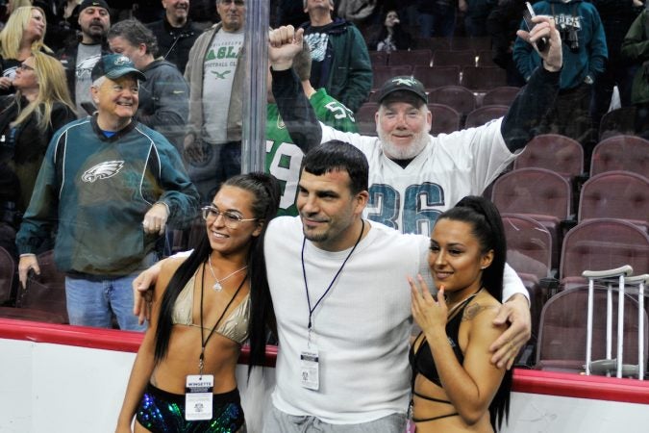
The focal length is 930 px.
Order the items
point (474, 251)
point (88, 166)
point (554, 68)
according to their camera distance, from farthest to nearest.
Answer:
point (88, 166) > point (554, 68) > point (474, 251)

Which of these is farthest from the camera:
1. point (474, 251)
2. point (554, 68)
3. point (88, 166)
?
point (88, 166)

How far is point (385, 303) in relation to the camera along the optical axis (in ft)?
8.56

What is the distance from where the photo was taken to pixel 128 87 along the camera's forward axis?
12.4 ft

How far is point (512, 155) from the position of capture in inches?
131

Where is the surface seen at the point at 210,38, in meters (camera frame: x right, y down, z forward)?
(-0.47, -0.73, 3.77)

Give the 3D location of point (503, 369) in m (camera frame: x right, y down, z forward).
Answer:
(0.47, 0.40, 2.42)

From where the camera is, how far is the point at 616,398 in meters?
2.71

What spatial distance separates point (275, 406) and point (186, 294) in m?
0.45

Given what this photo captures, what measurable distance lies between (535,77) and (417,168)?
52 cm

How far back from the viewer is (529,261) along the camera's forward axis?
3.33m

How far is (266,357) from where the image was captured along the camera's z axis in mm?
3121

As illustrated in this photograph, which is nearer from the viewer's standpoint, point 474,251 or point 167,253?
point 474,251

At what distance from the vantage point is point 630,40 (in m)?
3.34

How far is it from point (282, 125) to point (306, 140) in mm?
107

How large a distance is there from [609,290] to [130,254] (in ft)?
5.91

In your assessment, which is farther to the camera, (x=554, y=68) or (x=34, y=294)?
(x=34, y=294)

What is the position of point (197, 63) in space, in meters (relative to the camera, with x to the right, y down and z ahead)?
(-0.52, -0.63, 3.80)

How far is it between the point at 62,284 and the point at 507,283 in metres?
1.93

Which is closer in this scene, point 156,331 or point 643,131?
point 156,331

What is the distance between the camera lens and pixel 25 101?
13.4 feet

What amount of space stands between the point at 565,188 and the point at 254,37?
4.34 feet

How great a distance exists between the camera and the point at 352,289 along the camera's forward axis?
262cm
